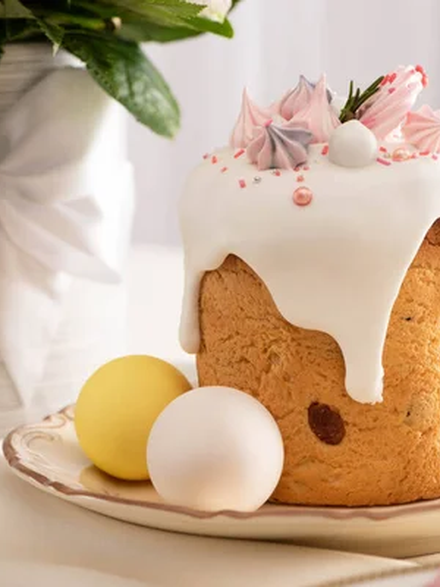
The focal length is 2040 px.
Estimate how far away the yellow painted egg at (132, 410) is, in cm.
70.5
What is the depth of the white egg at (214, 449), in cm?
65.2
